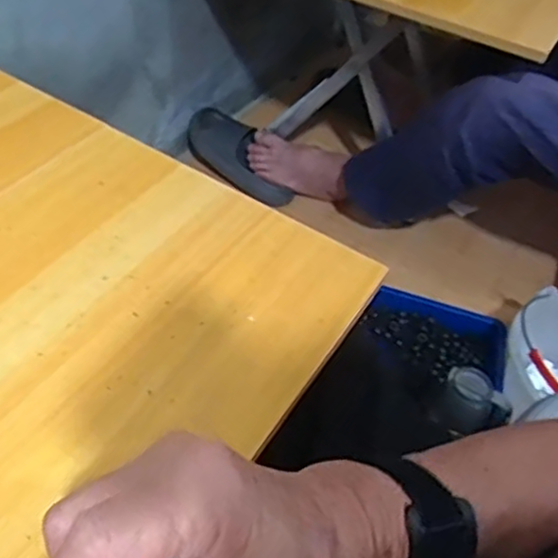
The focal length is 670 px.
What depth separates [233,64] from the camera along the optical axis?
146.6 cm

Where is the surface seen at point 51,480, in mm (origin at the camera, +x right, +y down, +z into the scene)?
(-131, 114, 388)

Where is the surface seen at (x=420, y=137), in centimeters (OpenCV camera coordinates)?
(21.8, -22.3, 105.2)

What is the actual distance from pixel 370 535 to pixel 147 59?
1050 mm

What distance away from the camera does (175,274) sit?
0.515 metres

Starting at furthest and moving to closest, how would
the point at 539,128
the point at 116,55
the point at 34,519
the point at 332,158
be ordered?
the point at 332,158 > the point at 116,55 > the point at 539,128 > the point at 34,519

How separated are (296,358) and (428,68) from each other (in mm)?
1153

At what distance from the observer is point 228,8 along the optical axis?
160.6 centimetres

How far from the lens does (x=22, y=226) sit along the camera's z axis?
0.523 m

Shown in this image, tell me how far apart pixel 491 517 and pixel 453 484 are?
0.020 meters

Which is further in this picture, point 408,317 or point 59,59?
point 408,317

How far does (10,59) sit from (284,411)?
68.0cm

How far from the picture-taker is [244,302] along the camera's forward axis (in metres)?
0.506

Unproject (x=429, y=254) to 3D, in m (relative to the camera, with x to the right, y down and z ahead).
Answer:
(0.287, -0.052, 1.337)

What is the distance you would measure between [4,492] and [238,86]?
1288 millimetres

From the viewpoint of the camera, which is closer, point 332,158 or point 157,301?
point 157,301

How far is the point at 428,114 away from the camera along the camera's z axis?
102.8cm

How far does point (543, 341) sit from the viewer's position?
113.9cm

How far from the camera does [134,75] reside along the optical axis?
1.159 metres

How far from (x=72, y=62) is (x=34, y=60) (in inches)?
3.44

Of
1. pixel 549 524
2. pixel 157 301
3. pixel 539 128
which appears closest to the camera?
pixel 549 524

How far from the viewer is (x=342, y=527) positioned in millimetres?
275

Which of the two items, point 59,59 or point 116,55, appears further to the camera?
point 116,55
